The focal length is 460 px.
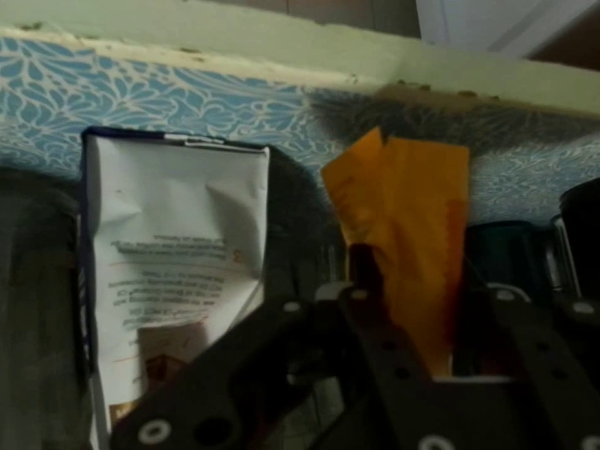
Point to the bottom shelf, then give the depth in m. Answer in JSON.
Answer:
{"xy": [167, 94], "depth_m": 0.155}

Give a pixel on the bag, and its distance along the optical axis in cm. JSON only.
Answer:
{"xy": [416, 180], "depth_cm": 14.7}

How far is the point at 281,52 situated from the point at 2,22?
75mm

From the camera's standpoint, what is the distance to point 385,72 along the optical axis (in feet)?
0.517

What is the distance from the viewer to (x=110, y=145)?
173mm

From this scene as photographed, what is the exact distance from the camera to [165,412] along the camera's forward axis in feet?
0.279

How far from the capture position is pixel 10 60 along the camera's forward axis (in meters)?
0.133

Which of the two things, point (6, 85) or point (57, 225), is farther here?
point (57, 225)

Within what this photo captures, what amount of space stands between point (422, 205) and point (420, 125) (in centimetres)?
5.6

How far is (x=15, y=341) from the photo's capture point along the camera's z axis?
0.196 m

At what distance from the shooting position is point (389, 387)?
0.083m

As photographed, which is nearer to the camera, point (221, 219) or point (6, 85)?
point (6, 85)

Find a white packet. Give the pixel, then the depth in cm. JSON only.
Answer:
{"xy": [179, 199], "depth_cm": 17.1}

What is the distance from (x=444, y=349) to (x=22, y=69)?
0.504ft

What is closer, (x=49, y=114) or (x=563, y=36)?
(x=49, y=114)

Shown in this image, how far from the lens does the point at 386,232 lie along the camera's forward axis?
14.5cm

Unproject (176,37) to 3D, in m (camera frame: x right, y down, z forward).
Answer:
(-0.036, -0.055, 0.136)

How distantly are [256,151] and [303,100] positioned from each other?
38mm

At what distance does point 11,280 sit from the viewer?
201 mm

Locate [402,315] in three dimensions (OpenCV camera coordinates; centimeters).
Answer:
(3.2, 2.9, 14.4)
